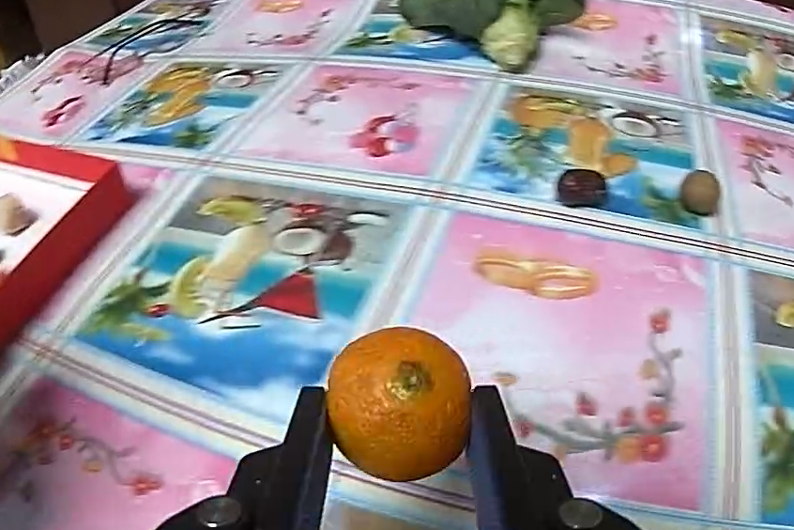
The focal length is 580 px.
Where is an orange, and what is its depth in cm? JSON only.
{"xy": [398, 414], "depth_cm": 10.1}
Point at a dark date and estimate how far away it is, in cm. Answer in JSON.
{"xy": [581, 188], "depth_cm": 26.1}
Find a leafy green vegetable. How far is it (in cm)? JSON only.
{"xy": [499, 2], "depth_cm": 36.8}
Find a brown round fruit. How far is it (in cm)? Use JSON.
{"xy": [700, 191], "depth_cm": 25.5}
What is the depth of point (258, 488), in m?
0.08
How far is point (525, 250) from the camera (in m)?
0.25
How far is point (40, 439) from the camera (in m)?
0.19
